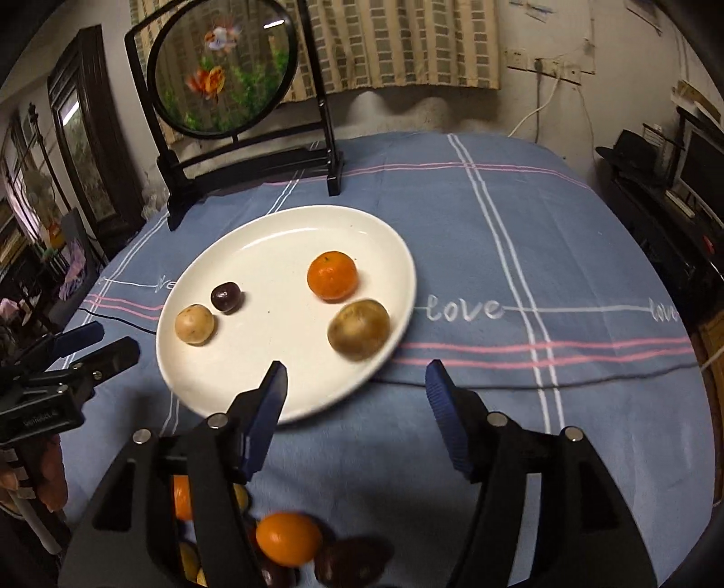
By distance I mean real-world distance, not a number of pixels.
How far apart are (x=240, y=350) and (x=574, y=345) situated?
0.938ft

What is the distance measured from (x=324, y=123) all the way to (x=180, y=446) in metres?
0.459

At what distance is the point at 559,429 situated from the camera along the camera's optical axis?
0.139 meters

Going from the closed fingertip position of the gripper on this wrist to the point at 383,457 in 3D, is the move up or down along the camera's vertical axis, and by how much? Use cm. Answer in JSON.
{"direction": "down", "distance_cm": 6.8}

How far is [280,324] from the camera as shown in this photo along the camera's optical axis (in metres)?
0.244

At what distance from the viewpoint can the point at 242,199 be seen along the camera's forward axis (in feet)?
1.474

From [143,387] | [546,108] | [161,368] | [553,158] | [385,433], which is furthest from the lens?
[546,108]

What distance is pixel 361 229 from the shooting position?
0.285 meters

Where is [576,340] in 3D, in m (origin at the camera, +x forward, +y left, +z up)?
(0.174, -0.177, -0.036)

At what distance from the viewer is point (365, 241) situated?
0.918 feet

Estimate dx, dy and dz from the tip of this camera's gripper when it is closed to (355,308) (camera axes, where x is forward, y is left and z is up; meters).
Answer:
(0.063, 0.003, 0.027)

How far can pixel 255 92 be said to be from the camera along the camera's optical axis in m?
0.348

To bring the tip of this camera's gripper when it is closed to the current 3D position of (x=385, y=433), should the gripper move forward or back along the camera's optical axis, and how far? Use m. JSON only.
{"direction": "forward", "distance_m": 0.039}

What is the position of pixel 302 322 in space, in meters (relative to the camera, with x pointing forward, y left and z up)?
(0.241, 0.049, -0.024)

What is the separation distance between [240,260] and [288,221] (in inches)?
2.90

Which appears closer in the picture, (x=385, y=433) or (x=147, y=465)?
(x=147, y=465)

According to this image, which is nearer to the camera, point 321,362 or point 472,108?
point 321,362

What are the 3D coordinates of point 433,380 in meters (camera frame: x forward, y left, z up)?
(0.110, -0.031, -0.035)

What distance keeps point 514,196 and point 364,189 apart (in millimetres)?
217

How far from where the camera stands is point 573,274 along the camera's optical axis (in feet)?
0.712

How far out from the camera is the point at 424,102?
0.828 metres

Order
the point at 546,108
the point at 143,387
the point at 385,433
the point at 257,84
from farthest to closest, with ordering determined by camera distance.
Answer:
the point at 546,108
the point at 257,84
the point at 143,387
the point at 385,433

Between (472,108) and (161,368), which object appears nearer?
(161,368)

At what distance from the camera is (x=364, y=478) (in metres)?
0.150

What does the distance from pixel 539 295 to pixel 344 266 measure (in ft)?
0.582

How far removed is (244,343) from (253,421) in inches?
6.89

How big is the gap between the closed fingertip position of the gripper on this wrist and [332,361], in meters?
0.085
